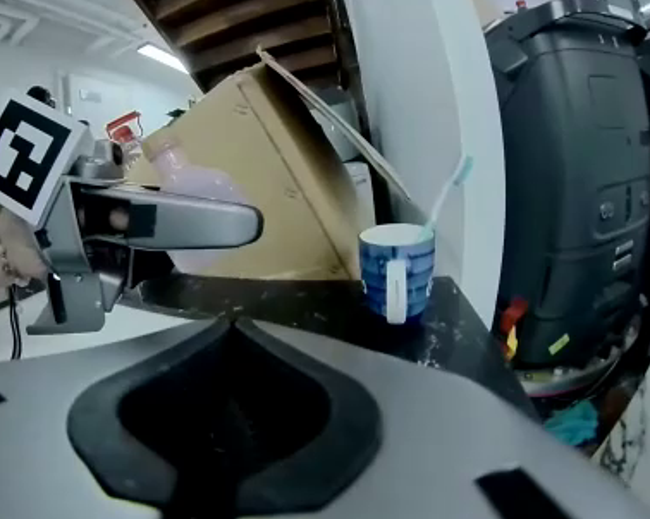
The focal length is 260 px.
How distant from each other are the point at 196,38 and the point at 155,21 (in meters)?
0.346

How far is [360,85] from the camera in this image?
203.0 centimetres

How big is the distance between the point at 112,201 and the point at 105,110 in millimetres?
3162

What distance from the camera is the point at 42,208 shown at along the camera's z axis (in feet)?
0.266

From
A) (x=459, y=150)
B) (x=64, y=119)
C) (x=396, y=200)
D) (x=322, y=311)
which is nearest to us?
(x=64, y=119)

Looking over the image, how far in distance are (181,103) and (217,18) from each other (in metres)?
2.299

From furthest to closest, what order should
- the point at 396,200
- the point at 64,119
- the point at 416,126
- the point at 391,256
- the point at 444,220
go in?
1. the point at 396,200
2. the point at 416,126
3. the point at 444,220
4. the point at 391,256
5. the point at 64,119

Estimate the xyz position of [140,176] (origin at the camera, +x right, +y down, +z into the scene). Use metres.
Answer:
(-0.309, -0.132, 0.347)

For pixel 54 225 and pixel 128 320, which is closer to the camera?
pixel 54 225

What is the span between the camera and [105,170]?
12.3cm

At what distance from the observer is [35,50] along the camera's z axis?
84.6cm

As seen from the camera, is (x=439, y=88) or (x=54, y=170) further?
(x=439, y=88)

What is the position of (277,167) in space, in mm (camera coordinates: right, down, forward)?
(-56, -115, 310)

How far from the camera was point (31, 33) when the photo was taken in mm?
734

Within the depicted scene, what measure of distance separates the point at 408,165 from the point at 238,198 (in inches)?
38.00

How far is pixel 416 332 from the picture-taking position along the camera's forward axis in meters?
0.284

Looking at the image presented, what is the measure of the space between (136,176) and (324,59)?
82.92 inches

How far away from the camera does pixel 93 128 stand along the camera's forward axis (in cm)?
171.0

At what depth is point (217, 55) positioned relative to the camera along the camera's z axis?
1.563 metres

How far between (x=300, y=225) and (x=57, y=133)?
0.300 metres

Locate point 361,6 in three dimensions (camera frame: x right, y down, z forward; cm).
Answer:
(31.7, -133.6, 105.0)

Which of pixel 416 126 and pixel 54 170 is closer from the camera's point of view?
pixel 54 170

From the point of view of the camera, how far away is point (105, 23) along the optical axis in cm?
112.7
